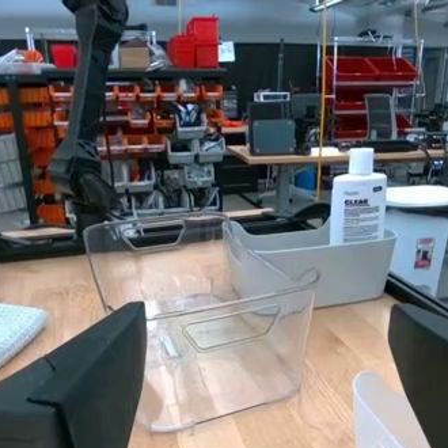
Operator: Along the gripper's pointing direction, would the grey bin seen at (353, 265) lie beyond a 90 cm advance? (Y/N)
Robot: N
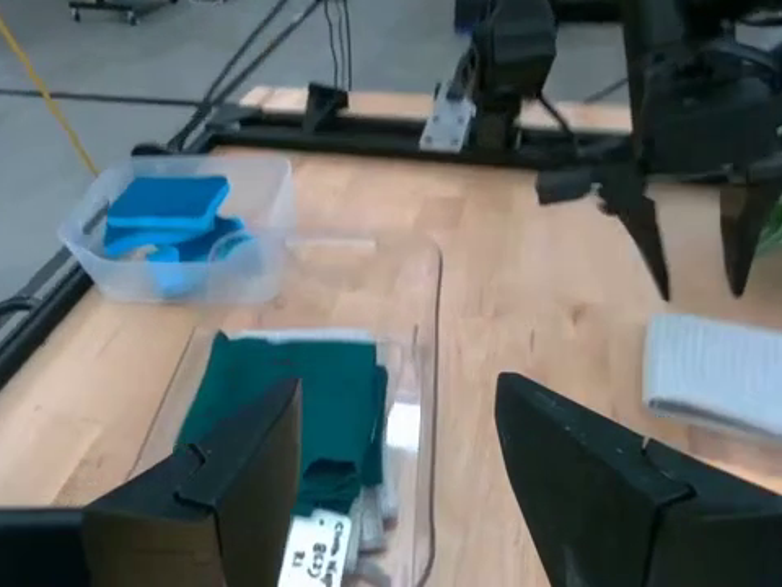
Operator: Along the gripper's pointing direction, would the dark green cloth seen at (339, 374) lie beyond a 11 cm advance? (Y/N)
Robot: Y
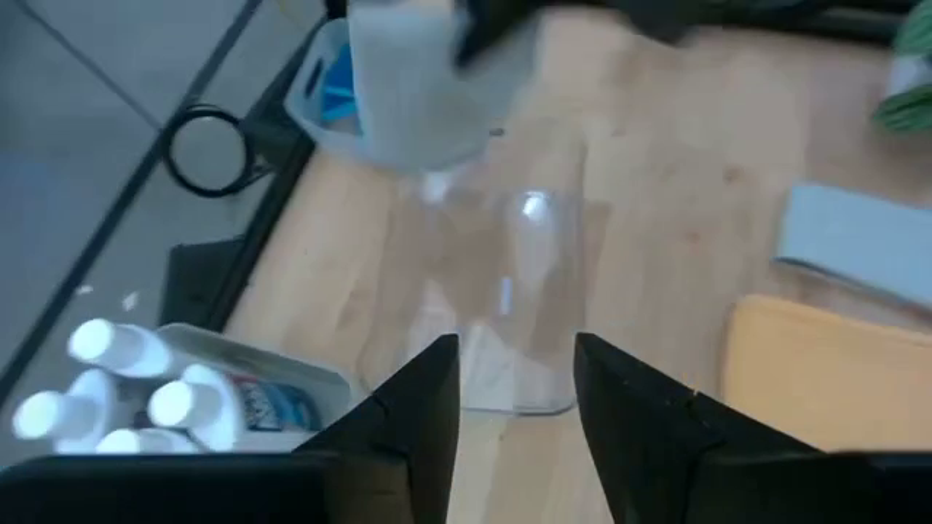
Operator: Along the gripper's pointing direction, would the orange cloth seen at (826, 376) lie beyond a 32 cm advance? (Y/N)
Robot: N
